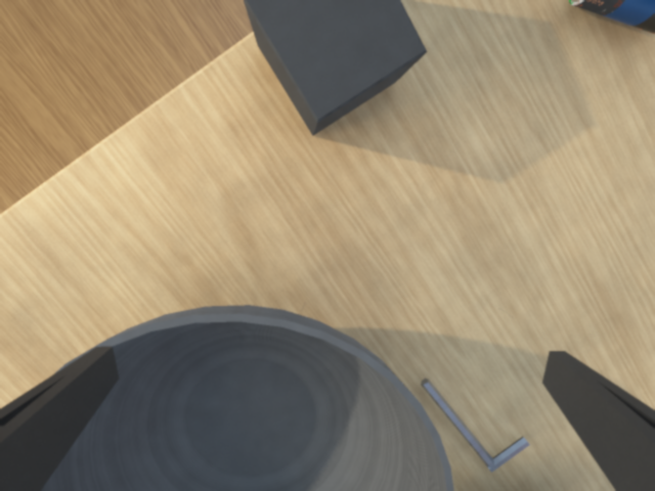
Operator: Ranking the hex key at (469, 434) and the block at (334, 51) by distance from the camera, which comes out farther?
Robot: Comparing the hex key at (469, 434) with the block at (334, 51), the object at greater depth is the hex key.
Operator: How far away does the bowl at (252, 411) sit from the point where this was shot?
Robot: From the lens, the bowl at (252, 411) is about 224 millimeters away.
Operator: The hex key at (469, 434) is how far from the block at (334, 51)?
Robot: As the crow flies, the block at (334, 51) to the hex key at (469, 434) is 232 millimeters.
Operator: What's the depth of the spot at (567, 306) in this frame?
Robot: The distance between the lens and the spot at (567, 306) is 232 millimeters.
